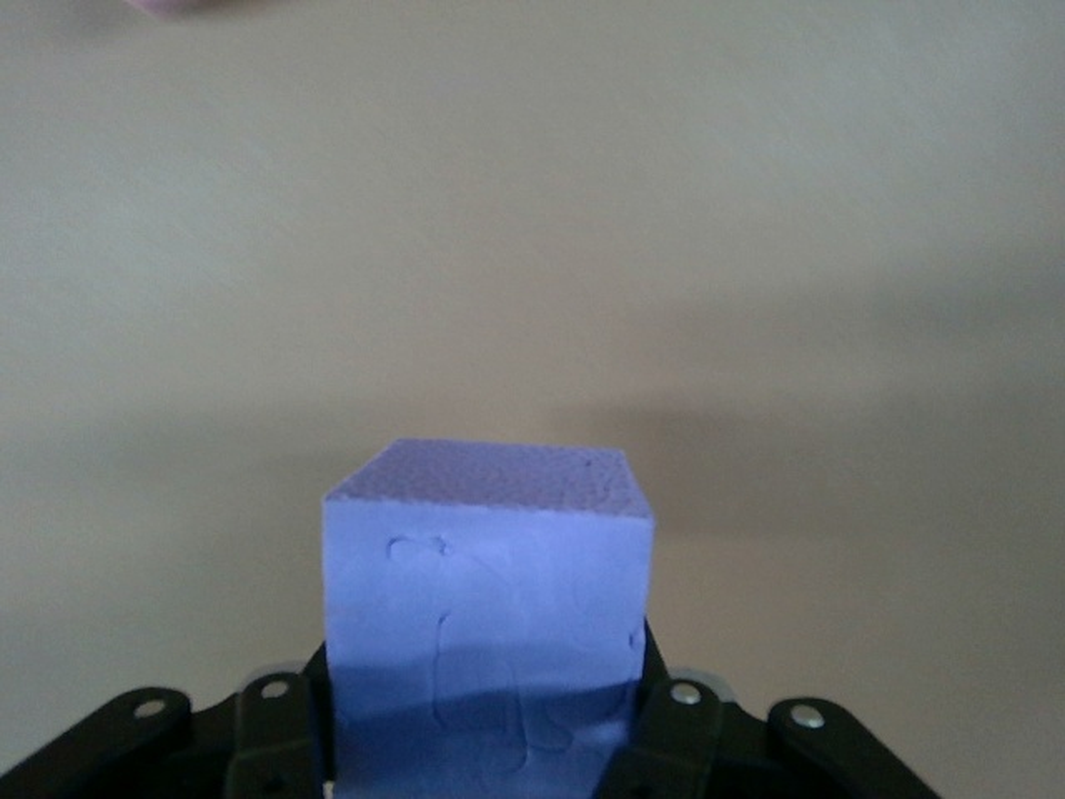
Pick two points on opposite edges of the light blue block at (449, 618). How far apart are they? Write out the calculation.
True span ≈ 5.6 cm
Opposite edges: (327, 617), (643, 621)
Apparent span = √((643 - 327)² + (621 - 617)²) = 316 px
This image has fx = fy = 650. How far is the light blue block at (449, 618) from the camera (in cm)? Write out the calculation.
Depth = focal length × true span / apparent span = 650 × 5.6 / 316 = 11.5 cm
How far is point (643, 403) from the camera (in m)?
0.265
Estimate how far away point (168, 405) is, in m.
0.267
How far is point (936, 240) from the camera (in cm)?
25.0
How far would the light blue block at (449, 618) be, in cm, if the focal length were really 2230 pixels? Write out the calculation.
Depth = focal length × true span / apparent span = 2230 × 5.6 / 316 = 39.5 cm
